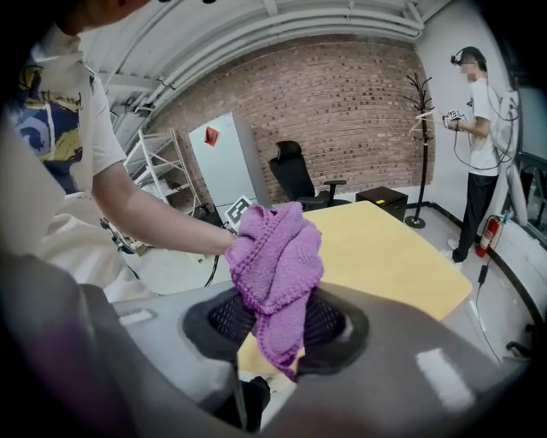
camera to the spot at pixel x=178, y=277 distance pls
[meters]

1.4 m

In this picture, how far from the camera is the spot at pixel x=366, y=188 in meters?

1.5 m

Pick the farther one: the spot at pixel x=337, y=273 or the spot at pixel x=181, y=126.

The spot at pixel x=181, y=126

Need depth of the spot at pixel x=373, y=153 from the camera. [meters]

1.3 m

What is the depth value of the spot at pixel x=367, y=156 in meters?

1.3 m

